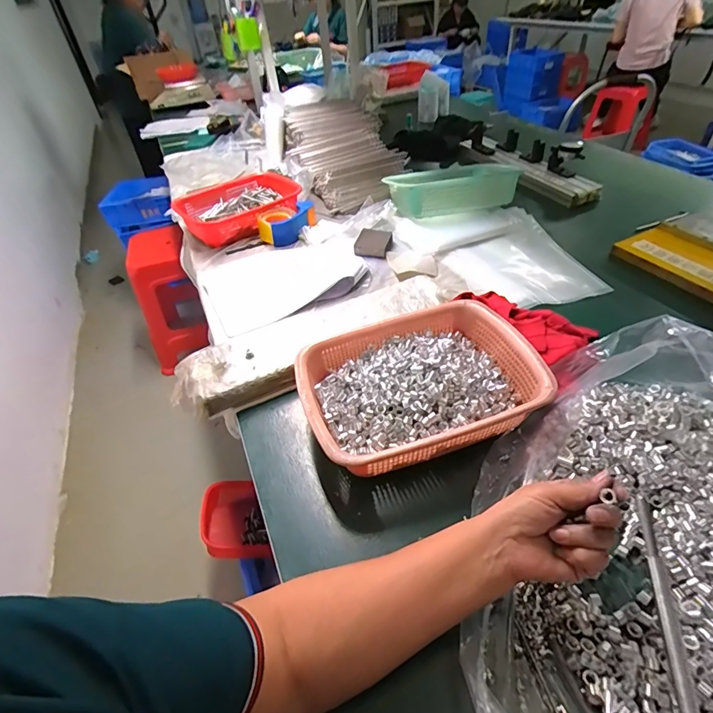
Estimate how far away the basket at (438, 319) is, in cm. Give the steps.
Opposite edges: (308, 423), (534, 348)
Real span ≈ 31.9 cm
Span in pixels = √((534 − 308)² + (423 − 348)²) = 238 px
Focal length ≈ 420 px
Depth = focal length × real span / span in pixels = 420 × 31.9 / 238 = 56.3 cm
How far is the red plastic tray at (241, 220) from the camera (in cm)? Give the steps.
Opposite edges: (187, 227), (300, 185)
Real span ≈ 30.9 cm
Span in pixels = √((300 − 187)² + (227 − 185)²) = 121 px
Depth = focal length × real span / span in pixels = 420 × 30.9 / 121 = 107.3 cm
